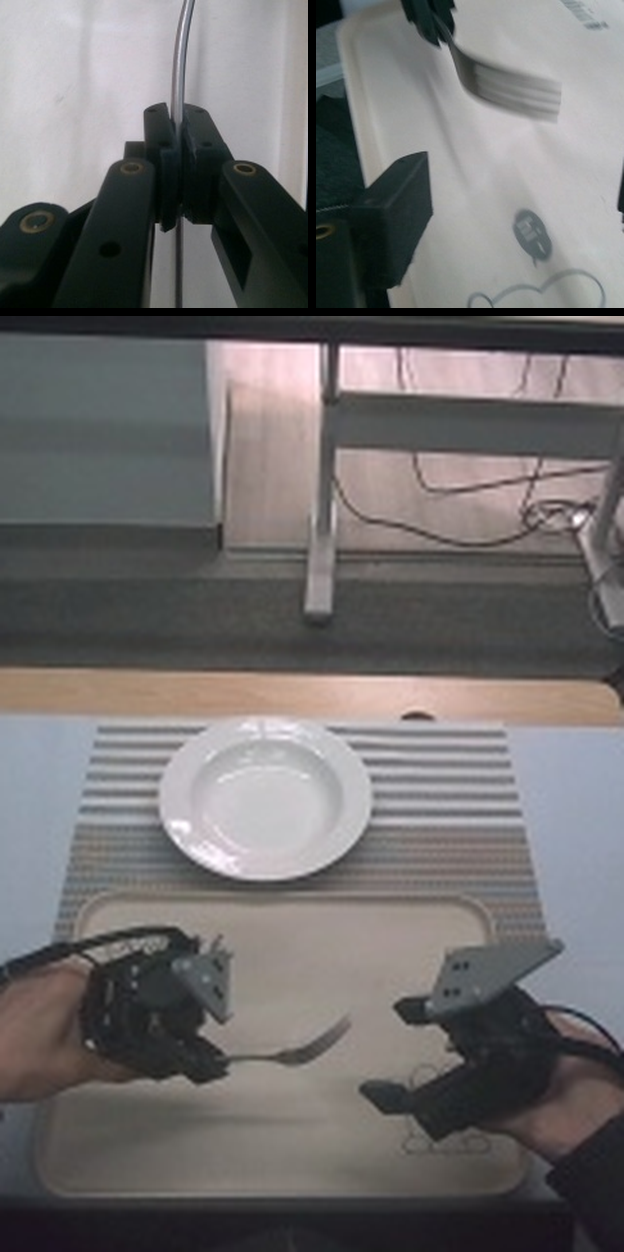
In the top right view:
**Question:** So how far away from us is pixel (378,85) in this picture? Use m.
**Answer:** The distance from the camera to pixel (378,85) is 0.246 m.

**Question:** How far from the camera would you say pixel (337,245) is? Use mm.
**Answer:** The z-distance from the camera to pixel (337,245) is 64 mm.

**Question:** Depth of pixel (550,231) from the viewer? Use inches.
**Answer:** From the lens, pixel (550,231) is about 6.4 in away.

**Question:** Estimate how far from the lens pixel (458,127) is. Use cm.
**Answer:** The z-distance from the camera to pixel (458,127) is 21.0 cm.

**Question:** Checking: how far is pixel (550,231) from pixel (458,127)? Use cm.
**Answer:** A string stretched from pixel (550,231) to pixel (458,127) would measure 9.9 cm.

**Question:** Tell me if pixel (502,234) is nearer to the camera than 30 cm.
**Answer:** Yes.

